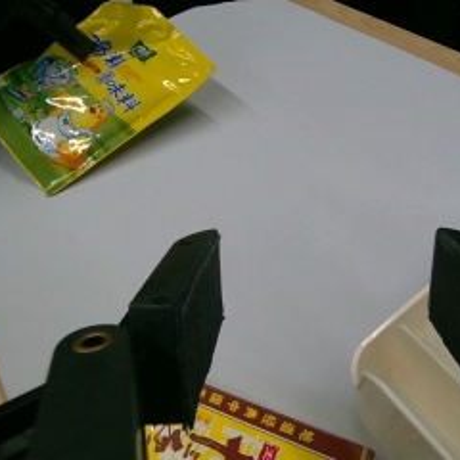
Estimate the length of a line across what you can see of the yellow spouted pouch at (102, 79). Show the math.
Actual span ≈ 20.6 cm
Endpoints: (8, 148), (174, 27)
Span in the image = sqrt((174 - 8)^2 + (148 - 27)^2) = 205 px
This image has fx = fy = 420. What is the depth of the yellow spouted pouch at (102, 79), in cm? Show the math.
Depth = focal length * actual span / span in the image = 420 * 20.6 / 205 = 42.2 cm
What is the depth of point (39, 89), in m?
0.418
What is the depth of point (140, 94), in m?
0.416
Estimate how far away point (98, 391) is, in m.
0.055
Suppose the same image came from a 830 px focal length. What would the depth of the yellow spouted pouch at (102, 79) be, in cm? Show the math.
Depth = focal length * actual span / span in the image = 830 * 20.6 / 205 = 83.4 cm
